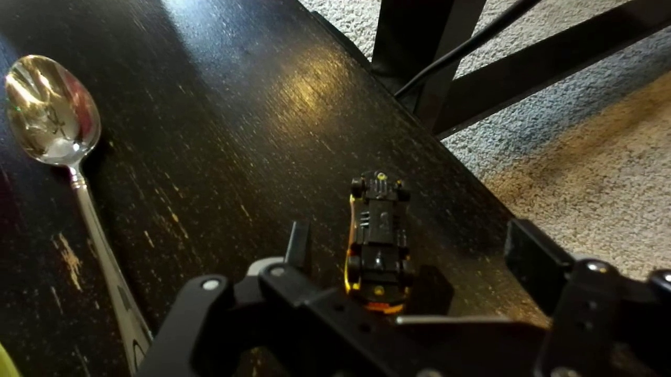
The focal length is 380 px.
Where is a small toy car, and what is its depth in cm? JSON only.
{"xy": [378, 235], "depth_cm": 18.1}
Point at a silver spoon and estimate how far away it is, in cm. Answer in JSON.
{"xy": [52, 112], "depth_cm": 20.2}
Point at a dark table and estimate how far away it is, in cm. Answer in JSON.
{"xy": [251, 157], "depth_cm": 22.2}
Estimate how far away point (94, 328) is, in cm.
17.4
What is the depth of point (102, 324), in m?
0.175
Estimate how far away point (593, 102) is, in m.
0.812
